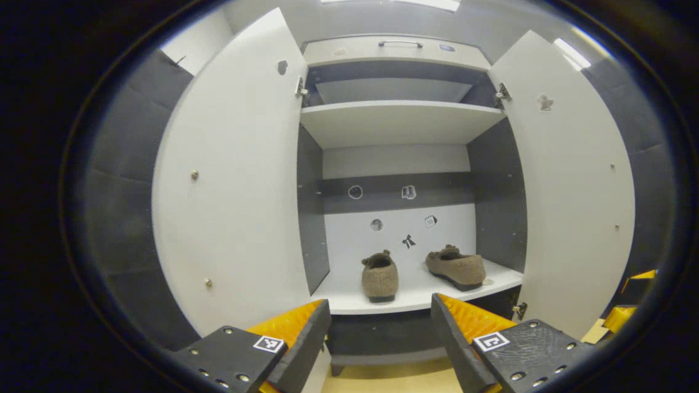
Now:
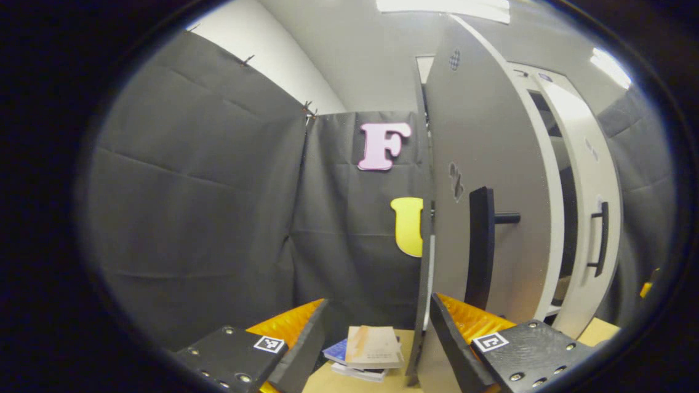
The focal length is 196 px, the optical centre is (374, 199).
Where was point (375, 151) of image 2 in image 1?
hidden
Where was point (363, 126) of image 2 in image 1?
hidden
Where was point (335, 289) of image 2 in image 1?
hidden
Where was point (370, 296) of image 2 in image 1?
hidden
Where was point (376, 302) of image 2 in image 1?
hidden
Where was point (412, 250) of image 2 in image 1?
hidden
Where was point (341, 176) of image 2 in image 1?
hidden
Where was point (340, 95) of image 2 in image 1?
hidden
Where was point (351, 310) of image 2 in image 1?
hidden
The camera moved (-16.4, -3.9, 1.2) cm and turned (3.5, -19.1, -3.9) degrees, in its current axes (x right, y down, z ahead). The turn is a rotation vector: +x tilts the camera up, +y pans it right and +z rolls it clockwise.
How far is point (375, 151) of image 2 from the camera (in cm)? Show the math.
In image 1: hidden, so can't triangulate
Depth by eye: about 112.0 cm
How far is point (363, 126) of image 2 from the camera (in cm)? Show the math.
In image 1: hidden, so can't triangulate
Depth by eye: about 115.8 cm
